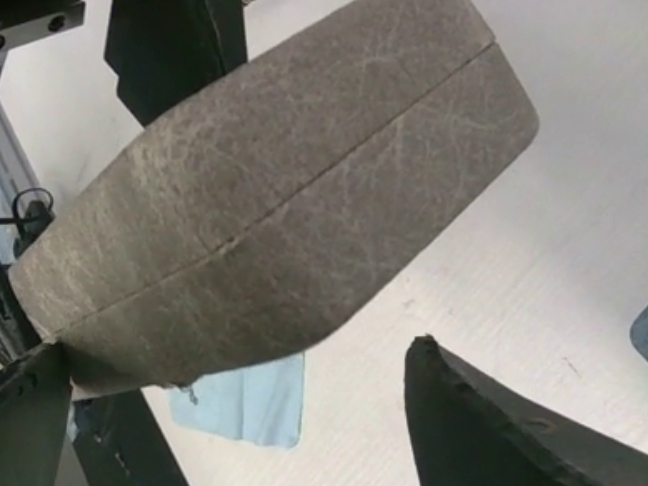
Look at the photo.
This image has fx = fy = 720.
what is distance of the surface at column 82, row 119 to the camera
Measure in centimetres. I'd estimate 60.0 centimetres.
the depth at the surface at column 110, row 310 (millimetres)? Maybe 112 millimetres.
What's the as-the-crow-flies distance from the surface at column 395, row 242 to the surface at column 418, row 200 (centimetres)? Roughly 0.8 centimetres in a straight line.
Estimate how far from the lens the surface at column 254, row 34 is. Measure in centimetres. 44.6 centimetres from the camera.
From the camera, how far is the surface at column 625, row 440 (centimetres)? It's 29.7 centimetres away.
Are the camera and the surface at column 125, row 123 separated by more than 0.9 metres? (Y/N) N
